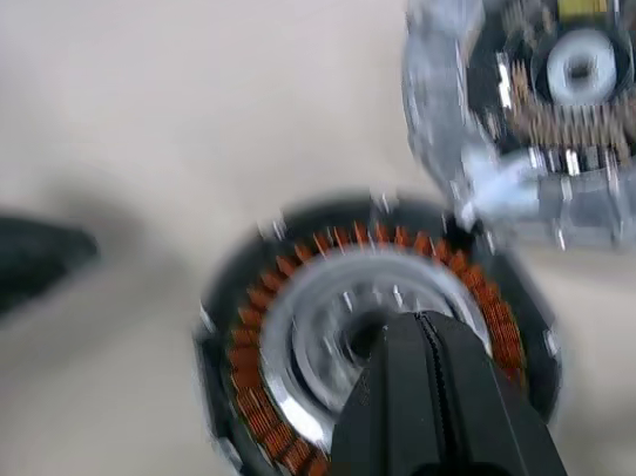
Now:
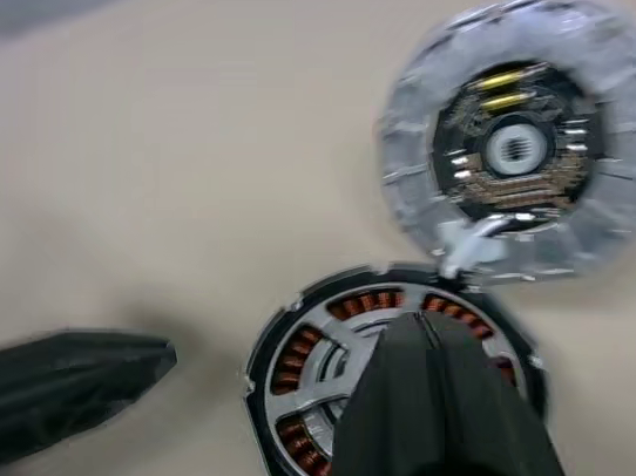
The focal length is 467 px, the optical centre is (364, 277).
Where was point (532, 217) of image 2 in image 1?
[581, 164]
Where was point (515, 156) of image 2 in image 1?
[578, 80]
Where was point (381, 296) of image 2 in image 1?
[380, 234]
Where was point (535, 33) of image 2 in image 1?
out of view
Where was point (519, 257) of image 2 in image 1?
[554, 216]
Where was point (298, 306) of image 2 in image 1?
[281, 237]
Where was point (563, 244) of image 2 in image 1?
[614, 205]
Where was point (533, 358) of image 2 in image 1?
[548, 337]
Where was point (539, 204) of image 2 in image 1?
[593, 148]
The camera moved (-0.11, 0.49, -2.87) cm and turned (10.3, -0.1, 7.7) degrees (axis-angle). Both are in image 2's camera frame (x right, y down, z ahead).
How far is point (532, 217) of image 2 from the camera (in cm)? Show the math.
In image 1: (581, 164)
Lens distortion: small
With the camera's turn undone = (581, 164) rotated by (-10.3, 0.1, -7.7) degrees = (564, 223)
Disparity in x = 564 - 532 = 32 px
Pixels from centre = 564 - 364 = 200 px
Depth = (focal length × move right - pixels from centre × move ahead) / disparity = (467 × (-0.11) - 200 × (-2.87)) / 32 = (-51.37 - (-574)) / 32 = 522.63 / 32 = 16.3 cm
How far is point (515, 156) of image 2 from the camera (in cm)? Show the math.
In image 1: (578, 80)
Lens distortion: small
With the camera's turn undone = (578, 80) rotated by (-10.3, 0.1, -7.7) degrees = (545, 148)
Disparity in x = 545 - 515 = 30 px
Pixels from centre = 545 - 364 = 181 px
Depth = (focal length × move right - pixels from centre × move ahead) / disparity = (467 × (-0.11) - 181 × (-2.87)) / 30 = (-51.37 - (-519.47)) / 30 = 468.1 / 30 = 15.6 cm
